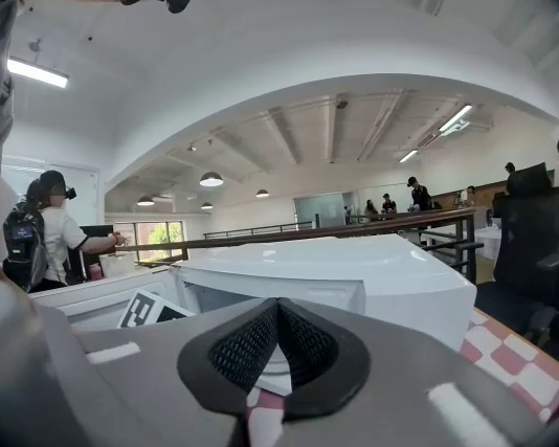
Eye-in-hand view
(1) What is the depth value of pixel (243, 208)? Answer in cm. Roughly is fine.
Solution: Close to 594 cm.
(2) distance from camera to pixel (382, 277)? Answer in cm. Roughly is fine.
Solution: It's about 13 cm away.
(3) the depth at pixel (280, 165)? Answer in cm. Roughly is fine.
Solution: Somewhere near 558 cm.
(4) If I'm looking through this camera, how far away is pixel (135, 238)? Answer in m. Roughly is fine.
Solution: The depth is 4.85 m.
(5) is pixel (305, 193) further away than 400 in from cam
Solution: No.
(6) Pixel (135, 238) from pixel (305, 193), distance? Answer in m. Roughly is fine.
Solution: Best guess: 6.71 m.
